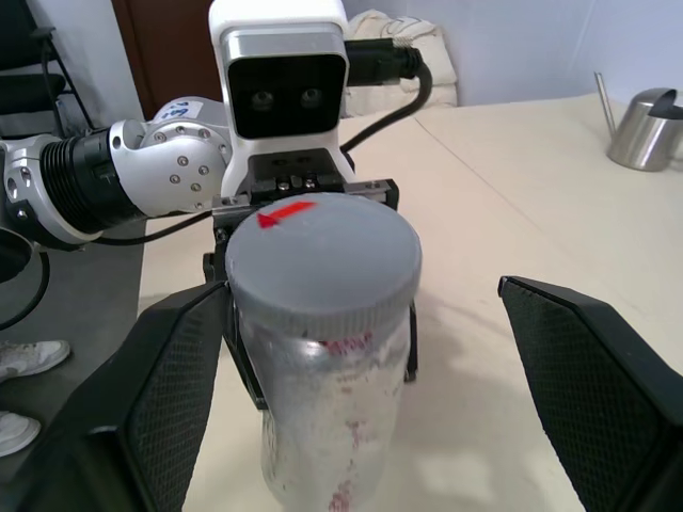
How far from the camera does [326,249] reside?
97 millimetres

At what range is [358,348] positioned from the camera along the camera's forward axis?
3.49 inches

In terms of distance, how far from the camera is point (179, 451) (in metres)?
0.07

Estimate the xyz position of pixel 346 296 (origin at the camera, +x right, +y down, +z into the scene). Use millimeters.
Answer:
(2, 8, 85)

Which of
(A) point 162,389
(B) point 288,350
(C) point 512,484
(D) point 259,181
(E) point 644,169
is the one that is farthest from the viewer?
(E) point 644,169

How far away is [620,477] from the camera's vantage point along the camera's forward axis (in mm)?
63

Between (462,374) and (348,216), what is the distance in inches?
8.44

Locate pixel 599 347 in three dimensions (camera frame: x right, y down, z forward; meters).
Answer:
(0.042, 0.015, 0.067)

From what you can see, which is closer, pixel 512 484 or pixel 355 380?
pixel 355 380

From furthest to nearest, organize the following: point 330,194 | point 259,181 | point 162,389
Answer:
point 259,181
point 330,194
point 162,389

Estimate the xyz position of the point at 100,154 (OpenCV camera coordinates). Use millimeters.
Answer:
(-123, -53, 220)

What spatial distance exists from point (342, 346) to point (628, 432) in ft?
0.16

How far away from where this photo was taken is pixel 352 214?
0.11m

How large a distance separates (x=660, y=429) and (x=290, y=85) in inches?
5.09

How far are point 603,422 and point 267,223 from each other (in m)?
0.08

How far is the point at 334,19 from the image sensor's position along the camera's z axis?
134 millimetres

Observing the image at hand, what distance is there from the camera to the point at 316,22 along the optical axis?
0.13m

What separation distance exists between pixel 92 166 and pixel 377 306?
201 millimetres

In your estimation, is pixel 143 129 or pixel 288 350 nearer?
pixel 288 350

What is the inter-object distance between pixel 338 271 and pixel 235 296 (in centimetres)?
2.3

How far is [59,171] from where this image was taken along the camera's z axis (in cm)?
22.4

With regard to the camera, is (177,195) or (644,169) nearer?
(177,195)

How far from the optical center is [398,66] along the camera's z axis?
17.1 cm
